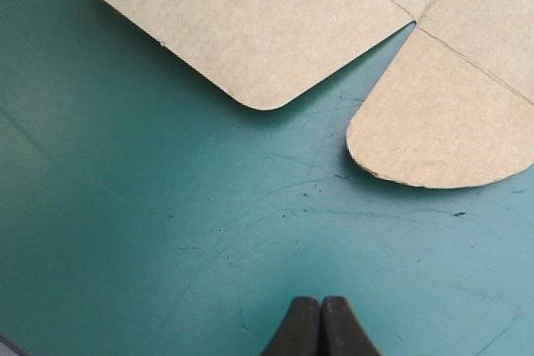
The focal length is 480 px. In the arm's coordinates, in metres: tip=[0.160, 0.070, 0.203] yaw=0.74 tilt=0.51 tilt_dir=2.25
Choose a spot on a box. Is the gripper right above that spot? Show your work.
Box: pixel (462, 119)
Going straight down, the gripper lands at: (305, 303)
Gap right in the picture: about 0.079 m
Gap up in the picture: about 0.097 m
Picture right, in the arm's axes = (cos(yaw), sin(yaw)) = (cos(0.74), sin(0.74)) = (0.738, 0.674)
Picture up, in the arm's axes = (-sin(yaw), cos(yaw)) = (-0.674, 0.738)
Move = gap right * picture right + gap up * picture up = 0.079 * (0.738, 0.674) + 0.097 * (-0.674, 0.738) = (-0.007, 0.125) m
Target = tip + move = (0.160, 0.070) + (-0.007, 0.125) = (0.153, 0.195) m
Distance to move = sqrt((-0.007)^2 + 0.125^2) = 0.125 m
Lined up (within 0.02 m)? 0.125 >= 0.02, so no
